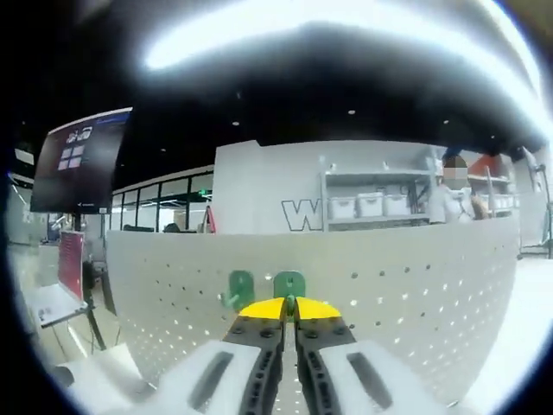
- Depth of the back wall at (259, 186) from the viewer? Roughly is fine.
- Approx. 283 cm
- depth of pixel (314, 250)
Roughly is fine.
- Approx. 15 cm
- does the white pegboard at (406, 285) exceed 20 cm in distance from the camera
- No
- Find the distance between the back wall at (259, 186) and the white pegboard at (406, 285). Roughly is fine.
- Approx. 279 cm
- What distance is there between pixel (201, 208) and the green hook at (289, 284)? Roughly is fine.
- Approx. 395 cm
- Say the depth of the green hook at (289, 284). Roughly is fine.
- Approx. 14 cm
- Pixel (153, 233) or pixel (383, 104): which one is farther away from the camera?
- Pixel (383, 104)
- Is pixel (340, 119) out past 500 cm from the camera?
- No
